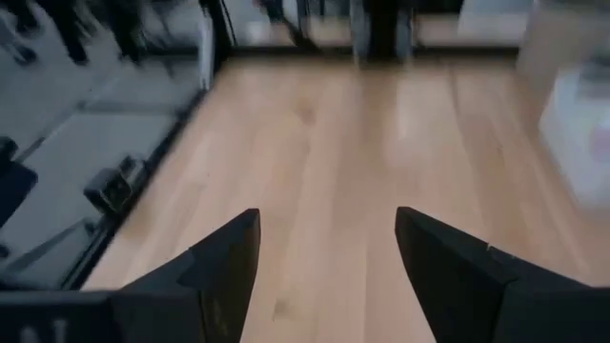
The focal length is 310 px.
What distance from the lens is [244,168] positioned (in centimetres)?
47.4

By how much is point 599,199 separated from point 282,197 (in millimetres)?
385

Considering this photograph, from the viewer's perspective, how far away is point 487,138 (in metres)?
0.476

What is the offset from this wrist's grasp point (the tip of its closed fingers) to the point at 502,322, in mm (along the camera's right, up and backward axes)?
(28, -11, 50)

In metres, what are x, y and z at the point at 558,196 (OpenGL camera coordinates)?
(0.328, -0.034, -0.391)

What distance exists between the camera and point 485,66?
622 mm

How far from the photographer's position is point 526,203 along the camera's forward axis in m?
0.388

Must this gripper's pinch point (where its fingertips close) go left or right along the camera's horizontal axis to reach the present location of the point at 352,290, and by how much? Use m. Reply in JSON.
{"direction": "right", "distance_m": 0.043}

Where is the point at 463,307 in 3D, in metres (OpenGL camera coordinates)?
(0.037, -0.032, -0.071)

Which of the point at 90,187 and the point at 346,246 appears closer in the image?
the point at 346,246

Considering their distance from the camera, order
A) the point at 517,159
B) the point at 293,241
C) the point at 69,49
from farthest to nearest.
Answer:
the point at 69,49 > the point at 517,159 > the point at 293,241

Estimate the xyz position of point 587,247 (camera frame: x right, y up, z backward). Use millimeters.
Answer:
(320, -86, -342)

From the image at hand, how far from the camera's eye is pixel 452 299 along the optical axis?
0.245ft

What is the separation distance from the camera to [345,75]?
640 mm

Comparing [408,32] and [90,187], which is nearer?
[90,187]

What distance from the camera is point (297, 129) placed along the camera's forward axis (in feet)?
1.737

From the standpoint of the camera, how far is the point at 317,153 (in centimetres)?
48.4

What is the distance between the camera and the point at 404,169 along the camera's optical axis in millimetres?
447

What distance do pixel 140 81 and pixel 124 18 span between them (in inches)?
75.60

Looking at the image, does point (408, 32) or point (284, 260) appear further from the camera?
point (408, 32)

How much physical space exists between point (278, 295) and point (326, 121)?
31.0cm

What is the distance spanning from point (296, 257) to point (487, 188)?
0.888 feet

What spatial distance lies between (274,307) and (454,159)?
326mm

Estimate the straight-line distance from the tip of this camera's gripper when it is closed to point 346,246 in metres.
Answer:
0.271

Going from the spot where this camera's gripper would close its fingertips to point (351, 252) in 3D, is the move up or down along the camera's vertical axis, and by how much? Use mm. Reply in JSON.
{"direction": "down", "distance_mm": 77}

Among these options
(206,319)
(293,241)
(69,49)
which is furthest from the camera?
(69,49)

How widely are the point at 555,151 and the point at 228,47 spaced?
2.166 ft
